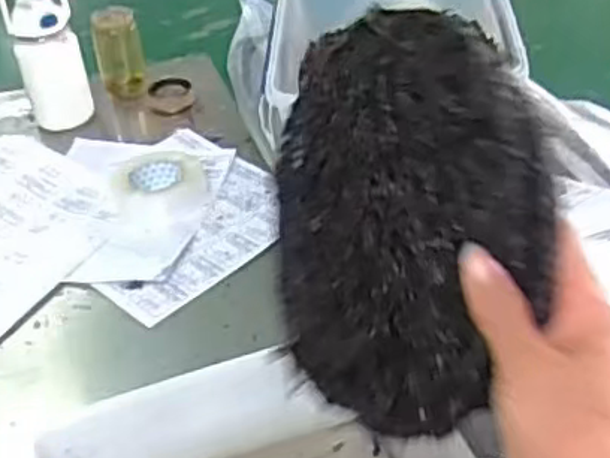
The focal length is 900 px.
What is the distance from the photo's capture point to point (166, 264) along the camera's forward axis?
118.1 centimetres

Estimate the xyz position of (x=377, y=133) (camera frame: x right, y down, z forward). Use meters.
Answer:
(0.037, -0.048, 0.453)

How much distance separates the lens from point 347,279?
0.47 m

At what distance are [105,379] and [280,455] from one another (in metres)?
0.25

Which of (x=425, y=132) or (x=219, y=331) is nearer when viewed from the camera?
(x=425, y=132)

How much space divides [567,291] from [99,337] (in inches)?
31.72

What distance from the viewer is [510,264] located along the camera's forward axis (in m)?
0.38

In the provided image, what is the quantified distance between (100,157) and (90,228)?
5.62 inches

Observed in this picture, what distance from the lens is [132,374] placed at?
105.1 cm

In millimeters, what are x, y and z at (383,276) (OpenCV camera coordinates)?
(39, 23, 441)

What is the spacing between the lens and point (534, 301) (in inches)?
14.80

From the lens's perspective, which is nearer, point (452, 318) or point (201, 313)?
point (452, 318)

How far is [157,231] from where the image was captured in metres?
1.27

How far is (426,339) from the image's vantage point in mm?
416

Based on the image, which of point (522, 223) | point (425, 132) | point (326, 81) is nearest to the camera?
point (522, 223)

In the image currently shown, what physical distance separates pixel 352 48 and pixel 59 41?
1052 mm

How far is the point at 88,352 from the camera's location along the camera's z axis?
107.3 centimetres

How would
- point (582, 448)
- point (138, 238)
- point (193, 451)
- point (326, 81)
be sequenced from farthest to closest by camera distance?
point (138, 238)
point (193, 451)
point (326, 81)
point (582, 448)

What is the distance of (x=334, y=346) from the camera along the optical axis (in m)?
0.47

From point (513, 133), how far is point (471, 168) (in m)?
0.03

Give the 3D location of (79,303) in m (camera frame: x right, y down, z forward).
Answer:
(-0.280, 0.092, 1.140)

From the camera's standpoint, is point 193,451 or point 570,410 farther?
point 193,451

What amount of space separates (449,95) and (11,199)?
1011 millimetres
